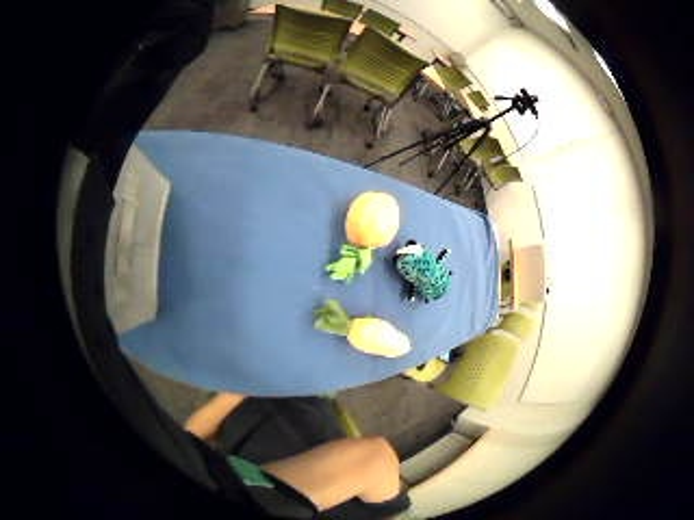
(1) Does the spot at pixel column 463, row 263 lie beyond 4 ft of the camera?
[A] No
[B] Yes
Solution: A
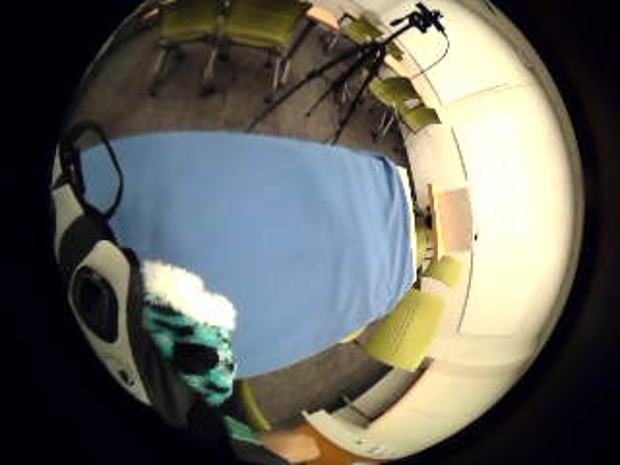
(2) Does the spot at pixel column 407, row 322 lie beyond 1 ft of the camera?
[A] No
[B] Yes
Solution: B
